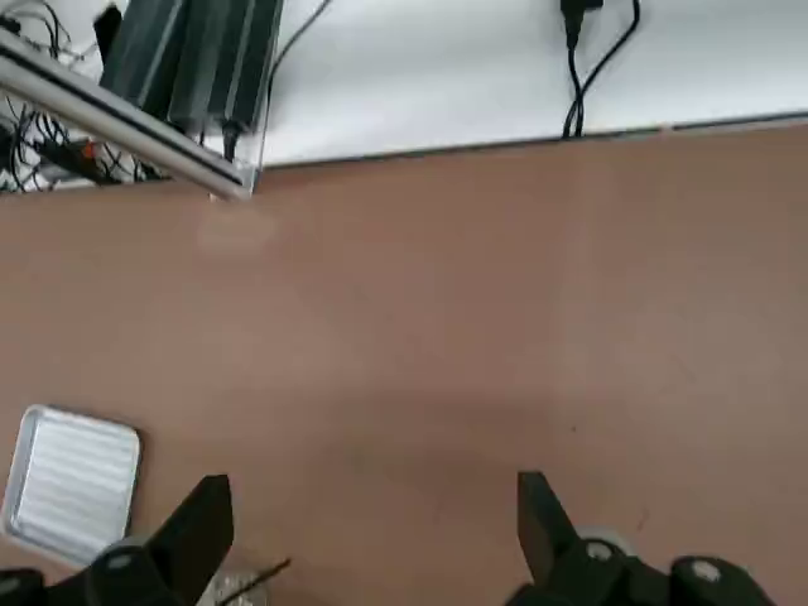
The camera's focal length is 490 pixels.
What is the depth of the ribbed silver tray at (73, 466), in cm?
69.6
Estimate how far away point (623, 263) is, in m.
0.490
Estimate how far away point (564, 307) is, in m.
0.505
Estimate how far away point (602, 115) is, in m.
0.518
